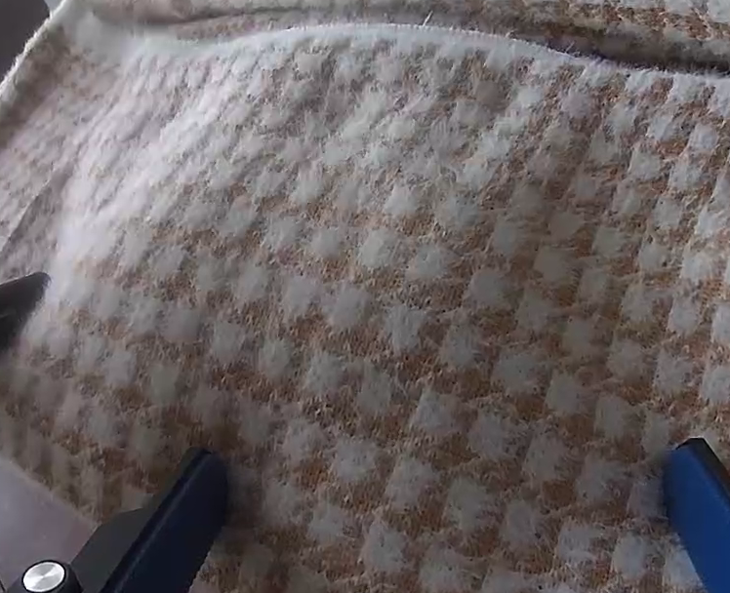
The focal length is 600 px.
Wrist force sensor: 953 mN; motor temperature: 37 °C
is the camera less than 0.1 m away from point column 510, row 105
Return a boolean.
False
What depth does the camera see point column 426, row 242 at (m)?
0.125 m
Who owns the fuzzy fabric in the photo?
The photo can't show who owns the fabric.
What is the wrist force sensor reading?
953 mN
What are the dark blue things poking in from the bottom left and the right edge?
The gripper's fingers
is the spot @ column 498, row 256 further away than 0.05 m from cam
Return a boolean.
True
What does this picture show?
A close-up of a fuzzy brown and white patterned fabric with a raised fold near the top, and dark blue gripper fingers at the edges.
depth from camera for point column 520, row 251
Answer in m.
0.125 m
